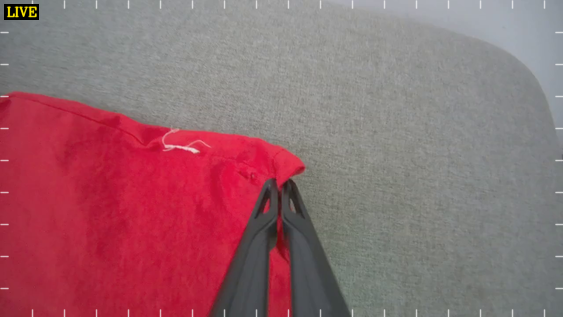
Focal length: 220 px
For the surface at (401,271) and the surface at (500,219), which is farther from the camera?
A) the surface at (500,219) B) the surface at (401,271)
A
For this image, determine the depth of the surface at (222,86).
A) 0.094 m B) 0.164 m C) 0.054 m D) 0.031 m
B
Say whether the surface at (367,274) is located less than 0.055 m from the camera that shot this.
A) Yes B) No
B
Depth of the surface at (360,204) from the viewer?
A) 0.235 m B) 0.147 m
B
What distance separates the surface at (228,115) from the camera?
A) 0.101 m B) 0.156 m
B
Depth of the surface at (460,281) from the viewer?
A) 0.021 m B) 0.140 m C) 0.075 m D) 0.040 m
B
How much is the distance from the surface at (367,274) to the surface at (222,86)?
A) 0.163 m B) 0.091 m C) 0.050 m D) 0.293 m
A
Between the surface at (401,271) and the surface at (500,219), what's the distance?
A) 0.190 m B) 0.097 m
B
